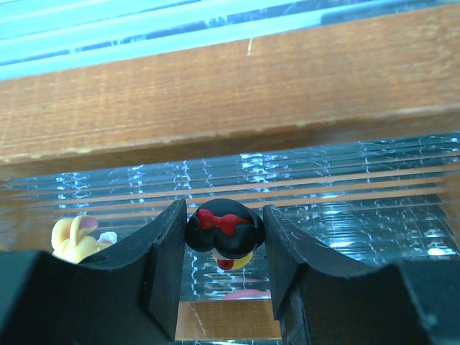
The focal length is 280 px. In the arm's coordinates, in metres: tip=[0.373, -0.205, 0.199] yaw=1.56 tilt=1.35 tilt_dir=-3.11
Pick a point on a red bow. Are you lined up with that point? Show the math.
Red bow: pixel (229, 223)
Going straight down, the gripper lands at: (227, 211)
Error right in the picture ≈ 0.005 m
Error up in the picture ≈ -0.013 m
Picture right, in the arm's axes = (cos(yaw), sin(yaw)) = (cos(1.56), sin(1.56)) = (0.011, 1.000)
Picture up, in the arm's axes = (-sin(yaw), cos(yaw)) = (-1.000, 0.011)
Move = error right · picture right + error up · picture up = 0.005 · (0.011, 1.000) + (-0.013) · (-1.000, 0.011) = (0.013, 0.005) m
Target = tip + move = (0.373, -0.205) + (0.013, 0.005) = (0.386, -0.200) m
Distance to move = √(0.013² + 0.005²) = 0.014 m
Lined up (within 0.02 m)? 0.014 < 0.02, so yes
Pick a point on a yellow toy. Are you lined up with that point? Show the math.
Yellow toy: pixel (72, 239)
Going straight down, the gripper lands at: (227, 211)
Error right in the picture ≈ -0.079 m
Error up in the picture ≈ -0.016 m
Picture right, in the arm's axes = (cos(yaw), sin(yaw)) = (cos(1.56), sin(1.56)) = (0.011, 1.000)
Picture up, in the arm's axes = (-sin(yaw), cos(yaw)) = (-1.000, 0.011)
Move = error right · picture right + error up · picture up = -0.079 · (0.011, 1.000) + (-0.016) · (-1.000, 0.011) = (0.015, -0.079) m
Target = tip + move = (0.373, -0.205) + (0.015, -0.079) = (0.388, -0.284) m
Distance to move = √(0.015² + (-0.079)²) = 0.080 m
Lined up (within 0.02 m)? 0.080 ≥ 0.02, so no
